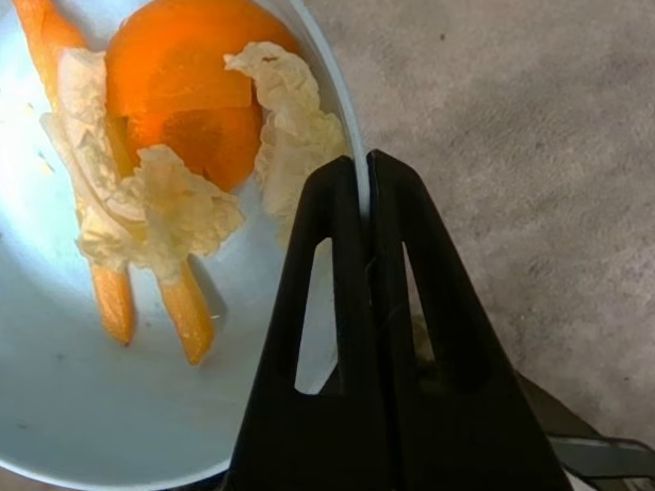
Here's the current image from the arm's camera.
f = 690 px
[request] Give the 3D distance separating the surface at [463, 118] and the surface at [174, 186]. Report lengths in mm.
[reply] 627
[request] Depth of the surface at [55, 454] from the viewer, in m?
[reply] 0.147
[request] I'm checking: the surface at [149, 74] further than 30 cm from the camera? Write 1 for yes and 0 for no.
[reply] 0
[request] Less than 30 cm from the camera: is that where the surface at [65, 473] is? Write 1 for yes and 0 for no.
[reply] 1
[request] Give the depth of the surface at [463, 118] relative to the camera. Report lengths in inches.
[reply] 29.1
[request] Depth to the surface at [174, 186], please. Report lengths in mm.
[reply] 150
